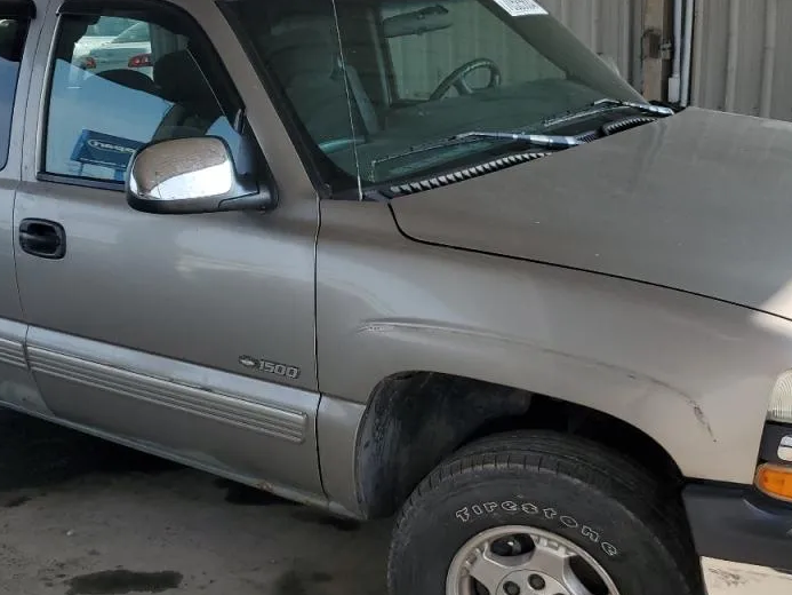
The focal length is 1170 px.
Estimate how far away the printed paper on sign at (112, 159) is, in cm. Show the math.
Opposite edges: (69, 160), (146, 142)
True size ≈ 24.7 cm
Size in pixels = √((146 - 69)² + (160 - 142)²) = 79 px
Distance = focal length · true size / size in pixels = 1170 · 24.7 / 79 = 365.8 cm
